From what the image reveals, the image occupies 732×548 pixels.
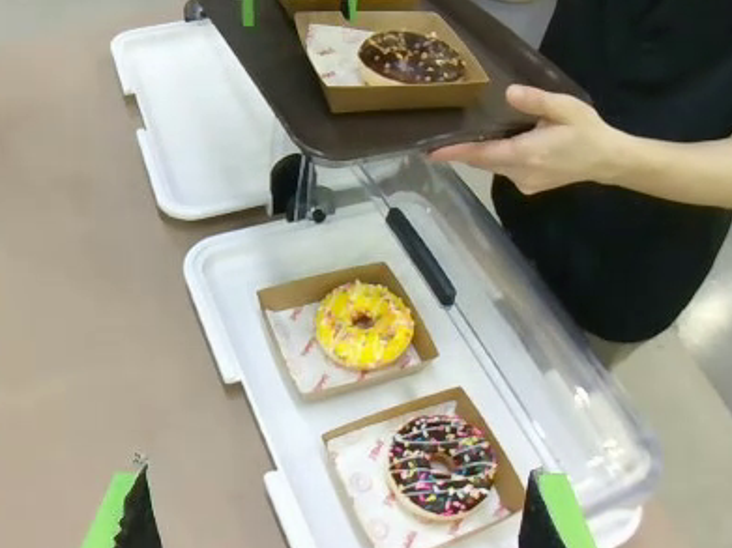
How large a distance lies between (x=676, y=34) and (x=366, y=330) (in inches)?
16.79

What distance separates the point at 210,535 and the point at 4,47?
35.79 inches

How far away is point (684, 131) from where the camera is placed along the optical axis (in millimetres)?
613

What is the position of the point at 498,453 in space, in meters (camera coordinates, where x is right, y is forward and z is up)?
(0.117, 0.566, -0.154)

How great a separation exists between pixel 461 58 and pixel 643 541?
18.23 inches

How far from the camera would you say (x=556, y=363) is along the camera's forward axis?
652 millimetres

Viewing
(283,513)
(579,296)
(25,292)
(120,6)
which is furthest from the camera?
(120,6)

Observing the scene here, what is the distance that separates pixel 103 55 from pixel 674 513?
1.68m

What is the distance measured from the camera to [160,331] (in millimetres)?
652

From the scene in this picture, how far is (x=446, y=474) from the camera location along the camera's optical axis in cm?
54.4

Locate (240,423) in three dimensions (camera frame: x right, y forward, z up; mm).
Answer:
(-113, 596, -136)

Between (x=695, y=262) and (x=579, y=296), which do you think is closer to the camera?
(x=695, y=262)

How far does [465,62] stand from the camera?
57.1 cm

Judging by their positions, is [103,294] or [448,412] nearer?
[448,412]

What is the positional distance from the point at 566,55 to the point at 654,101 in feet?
0.48

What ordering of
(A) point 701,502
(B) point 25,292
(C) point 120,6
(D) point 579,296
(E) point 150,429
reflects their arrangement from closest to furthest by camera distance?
(E) point 150,429 → (B) point 25,292 → (D) point 579,296 → (A) point 701,502 → (C) point 120,6

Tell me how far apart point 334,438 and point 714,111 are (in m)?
0.47

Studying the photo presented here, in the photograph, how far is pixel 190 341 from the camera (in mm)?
649

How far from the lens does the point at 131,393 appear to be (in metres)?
0.60

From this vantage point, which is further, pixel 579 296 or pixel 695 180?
pixel 579 296

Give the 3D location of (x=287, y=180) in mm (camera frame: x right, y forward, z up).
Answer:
(-84, 722, 101)

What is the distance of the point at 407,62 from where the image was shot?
0.55 m

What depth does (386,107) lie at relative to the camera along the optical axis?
1.752 feet
